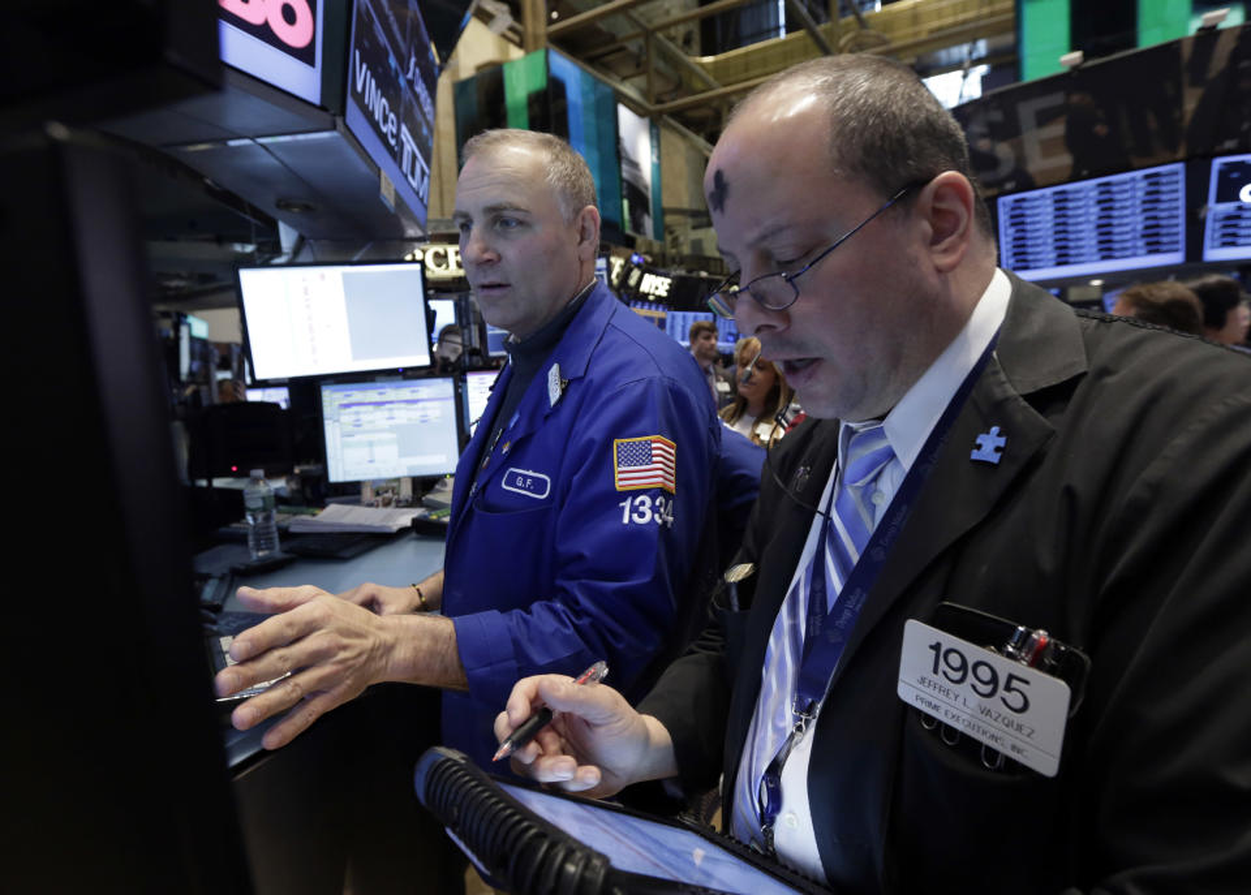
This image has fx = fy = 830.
* **longest extent of the white id badge at (985,696):** 0.11 m
* **depth order the lanyard at (850,602) vs the white id badge at (985,696) - farther:** the lanyard
* **camera range to the flat screen monitor at (332,319):** 1.57 m
